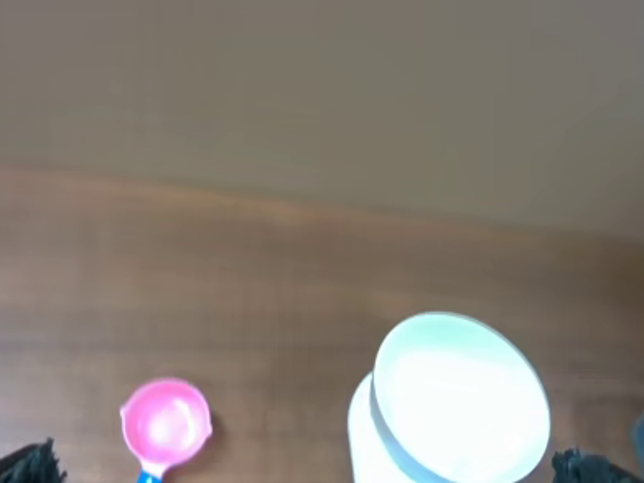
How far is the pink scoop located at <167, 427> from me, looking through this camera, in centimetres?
About 49.8 centimetres
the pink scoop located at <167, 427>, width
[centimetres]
About 7.6 centimetres
